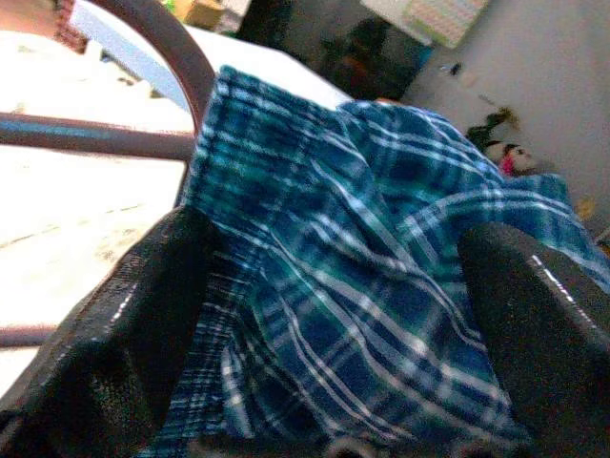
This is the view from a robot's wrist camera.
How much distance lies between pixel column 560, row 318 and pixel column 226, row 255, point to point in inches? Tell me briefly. 2.9 inches
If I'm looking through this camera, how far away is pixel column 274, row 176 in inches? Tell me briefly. 3.7 inches or so.
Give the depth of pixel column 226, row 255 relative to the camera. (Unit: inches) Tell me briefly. Roughly 4.0 inches from the viewpoint.
